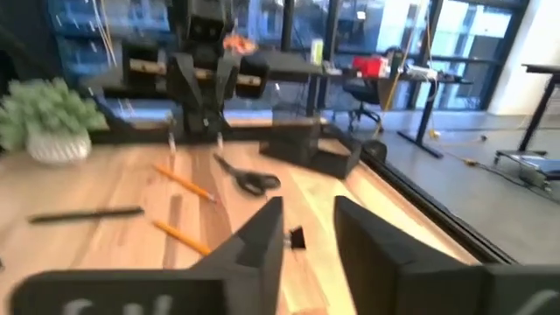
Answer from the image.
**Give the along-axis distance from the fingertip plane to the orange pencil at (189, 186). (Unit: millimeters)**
341 mm

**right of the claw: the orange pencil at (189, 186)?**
No

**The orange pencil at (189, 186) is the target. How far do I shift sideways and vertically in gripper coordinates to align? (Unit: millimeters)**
175 mm left, 162 mm down

